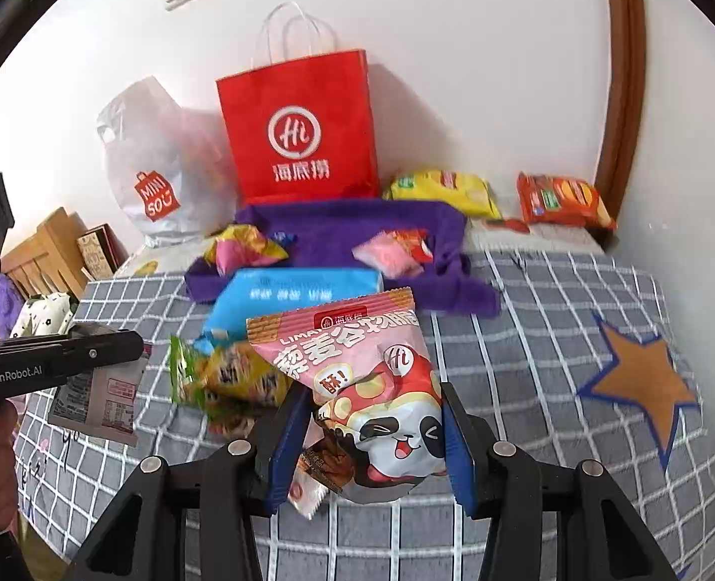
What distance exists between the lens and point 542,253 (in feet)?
1.201

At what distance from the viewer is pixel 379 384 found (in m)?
0.096

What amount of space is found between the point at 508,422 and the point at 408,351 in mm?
169

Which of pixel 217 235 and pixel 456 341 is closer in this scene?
pixel 456 341

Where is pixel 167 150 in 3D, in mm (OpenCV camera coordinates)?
(-309, -232, 396)

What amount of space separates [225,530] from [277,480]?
2.4 cm

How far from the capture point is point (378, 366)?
0.100 m

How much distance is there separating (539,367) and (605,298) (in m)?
0.168

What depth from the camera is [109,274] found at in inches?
27.85

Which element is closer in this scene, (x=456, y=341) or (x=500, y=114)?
(x=456, y=341)

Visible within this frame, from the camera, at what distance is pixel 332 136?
0.413 metres

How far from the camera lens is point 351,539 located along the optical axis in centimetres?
15.7

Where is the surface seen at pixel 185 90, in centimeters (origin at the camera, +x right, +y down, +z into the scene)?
(-34.2, -39.7, 44.4)

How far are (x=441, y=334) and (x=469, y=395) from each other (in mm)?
72

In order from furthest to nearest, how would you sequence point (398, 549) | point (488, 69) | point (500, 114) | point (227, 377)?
point (500, 114) → point (488, 69) → point (227, 377) → point (398, 549)

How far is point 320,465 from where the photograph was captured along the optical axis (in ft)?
0.320

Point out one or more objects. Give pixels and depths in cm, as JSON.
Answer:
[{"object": "red paper bag", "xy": [298, 135], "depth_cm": 41.9}]

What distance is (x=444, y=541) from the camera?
0.148 metres
